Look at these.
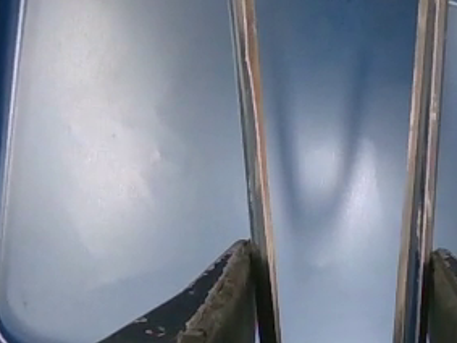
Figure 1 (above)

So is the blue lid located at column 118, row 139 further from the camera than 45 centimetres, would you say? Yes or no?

No

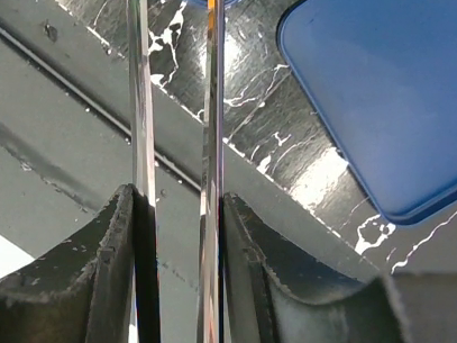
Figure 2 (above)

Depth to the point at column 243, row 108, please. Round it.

31 centimetres

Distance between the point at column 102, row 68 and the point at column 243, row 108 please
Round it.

10 centimetres

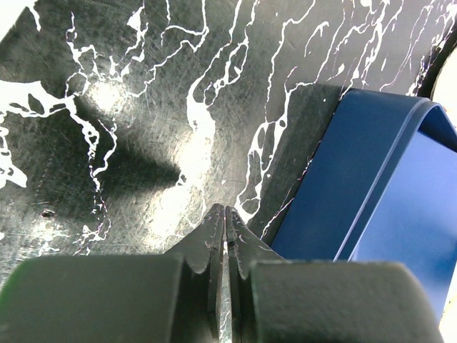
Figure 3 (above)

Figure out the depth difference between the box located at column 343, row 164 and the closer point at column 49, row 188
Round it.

8 centimetres

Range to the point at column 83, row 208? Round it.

13 centimetres

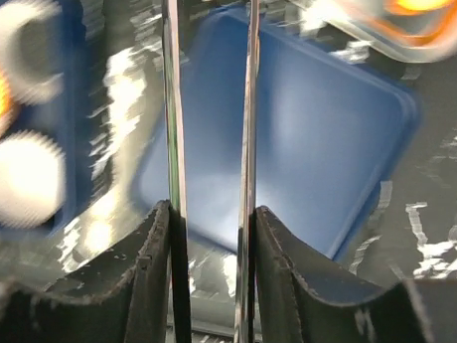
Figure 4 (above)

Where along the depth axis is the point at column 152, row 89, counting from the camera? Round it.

32 centimetres

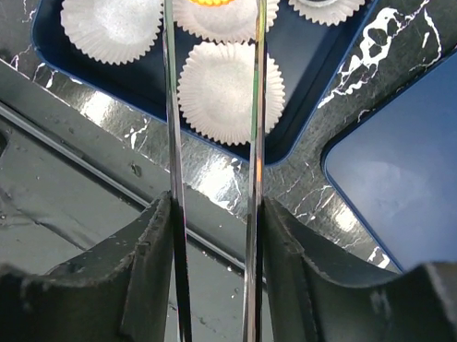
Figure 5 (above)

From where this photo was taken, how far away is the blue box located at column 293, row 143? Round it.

23 centimetres

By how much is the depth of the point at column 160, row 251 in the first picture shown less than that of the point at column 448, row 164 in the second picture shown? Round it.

10 centimetres

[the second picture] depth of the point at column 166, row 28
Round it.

29 centimetres

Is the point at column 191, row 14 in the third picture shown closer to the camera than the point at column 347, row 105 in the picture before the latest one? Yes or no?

Yes

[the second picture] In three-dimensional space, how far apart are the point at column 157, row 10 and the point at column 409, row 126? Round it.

20 centimetres

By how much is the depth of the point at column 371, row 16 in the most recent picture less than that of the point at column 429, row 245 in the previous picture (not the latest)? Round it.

7 centimetres

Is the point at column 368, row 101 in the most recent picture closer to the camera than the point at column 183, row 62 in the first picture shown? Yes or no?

No

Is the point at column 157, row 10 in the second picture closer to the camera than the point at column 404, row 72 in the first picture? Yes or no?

No

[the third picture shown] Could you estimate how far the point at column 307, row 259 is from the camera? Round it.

21 centimetres

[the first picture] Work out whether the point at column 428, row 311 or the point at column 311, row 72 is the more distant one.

The point at column 311, row 72

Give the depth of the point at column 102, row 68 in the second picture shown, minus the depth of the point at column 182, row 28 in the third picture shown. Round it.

17 centimetres

